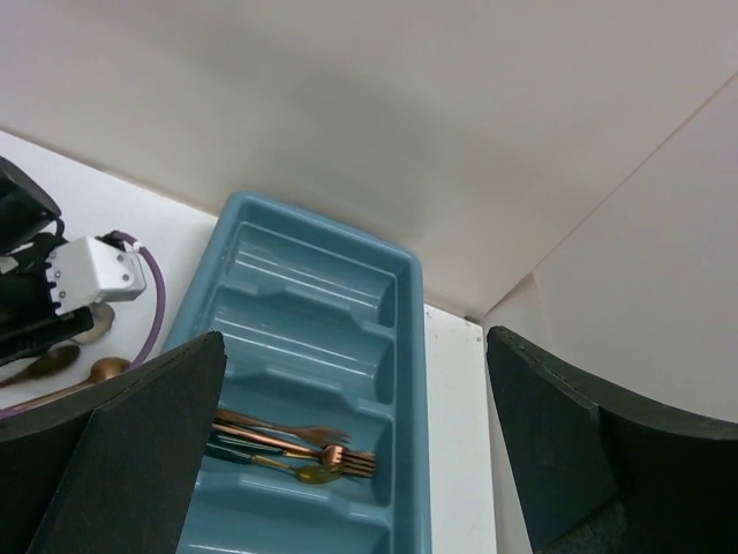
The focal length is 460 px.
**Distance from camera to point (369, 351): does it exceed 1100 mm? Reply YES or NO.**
NO

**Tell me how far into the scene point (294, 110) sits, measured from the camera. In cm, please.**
57.4 cm

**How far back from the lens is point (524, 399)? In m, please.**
0.112 m

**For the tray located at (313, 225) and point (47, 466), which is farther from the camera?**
the tray located at (313, 225)

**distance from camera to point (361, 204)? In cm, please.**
67.0 cm

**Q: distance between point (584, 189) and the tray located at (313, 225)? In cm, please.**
37.2 cm

